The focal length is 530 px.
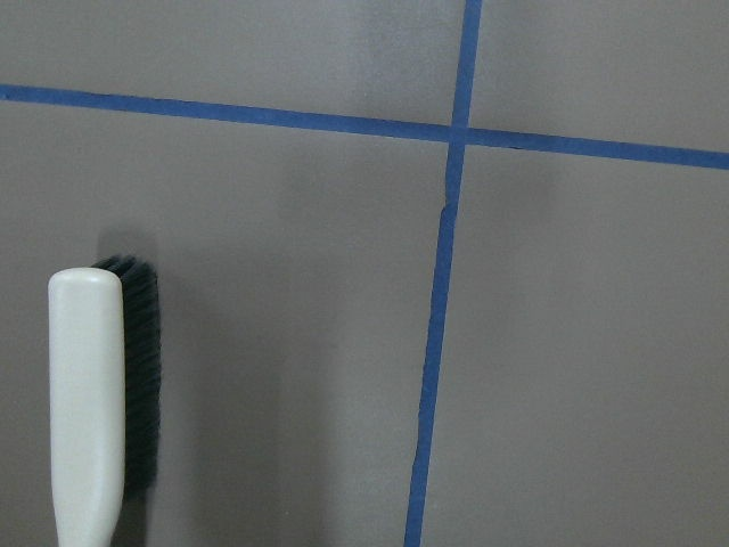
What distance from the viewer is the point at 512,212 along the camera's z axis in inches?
12.71

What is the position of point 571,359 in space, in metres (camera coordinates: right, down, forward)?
(0.127, 0.054, 0.325)

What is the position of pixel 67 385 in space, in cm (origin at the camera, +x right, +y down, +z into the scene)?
(-16.6, 6.3, 29.3)

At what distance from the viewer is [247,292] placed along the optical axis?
1.086ft

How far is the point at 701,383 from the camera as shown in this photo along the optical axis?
1.060ft

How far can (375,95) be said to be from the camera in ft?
1.06

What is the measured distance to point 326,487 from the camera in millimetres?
334

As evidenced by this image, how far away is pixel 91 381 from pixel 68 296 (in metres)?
0.05

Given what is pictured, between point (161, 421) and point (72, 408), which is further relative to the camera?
point (161, 421)

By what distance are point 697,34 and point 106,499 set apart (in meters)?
0.44

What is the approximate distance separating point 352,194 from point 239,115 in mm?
85

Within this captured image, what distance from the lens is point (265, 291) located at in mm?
331

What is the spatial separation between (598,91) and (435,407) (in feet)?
0.71

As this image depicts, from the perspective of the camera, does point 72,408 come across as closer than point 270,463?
Yes

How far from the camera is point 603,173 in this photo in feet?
1.05

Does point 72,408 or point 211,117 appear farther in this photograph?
point 211,117

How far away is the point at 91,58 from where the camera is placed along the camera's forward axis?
32.8 cm

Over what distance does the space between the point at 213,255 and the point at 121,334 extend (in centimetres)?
7.0

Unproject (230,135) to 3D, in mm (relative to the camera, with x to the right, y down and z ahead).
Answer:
(-84, -85, 327)

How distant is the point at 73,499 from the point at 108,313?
108 mm

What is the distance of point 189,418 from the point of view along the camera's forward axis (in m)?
0.34
